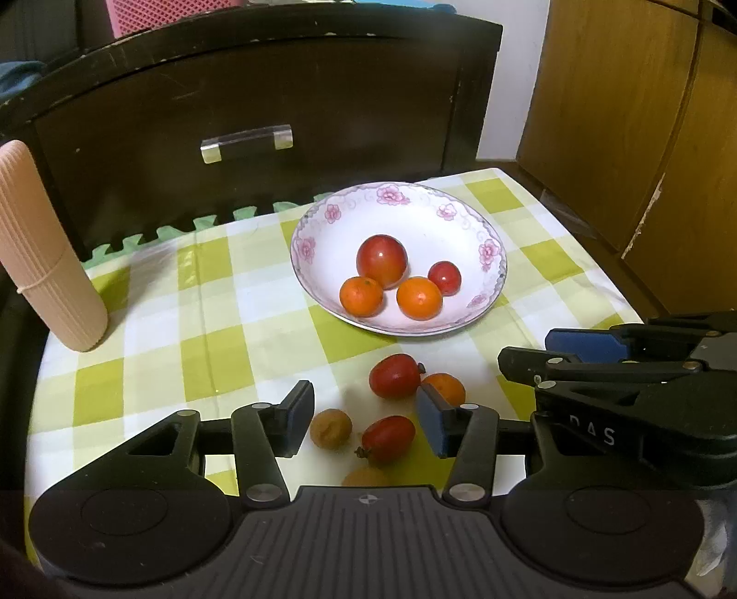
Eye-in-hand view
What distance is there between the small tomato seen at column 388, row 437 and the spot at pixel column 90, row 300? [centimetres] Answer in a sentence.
Measured in 3D, the distance from the small tomato seen at column 388, row 437 to the spot at pixel column 90, row 300 is 26.4 cm.
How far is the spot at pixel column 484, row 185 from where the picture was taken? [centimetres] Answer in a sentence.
The distance from the camera to the spot at pixel column 484, row 185 is 39.5 cm.
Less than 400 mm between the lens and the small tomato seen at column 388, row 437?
yes
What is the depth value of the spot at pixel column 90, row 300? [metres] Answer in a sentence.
The distance from the camera to the spot at pixel column 90, row 300 is 0.223 m.
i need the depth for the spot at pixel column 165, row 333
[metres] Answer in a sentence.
From the viewpoint of this photo, the spot at pixel column 165, row 333 is 0.256 m away.
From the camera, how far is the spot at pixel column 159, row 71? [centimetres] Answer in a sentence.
Relative to the camera, the spot at pixel column 159, row 71 sits at a depth of 21.1 cm.
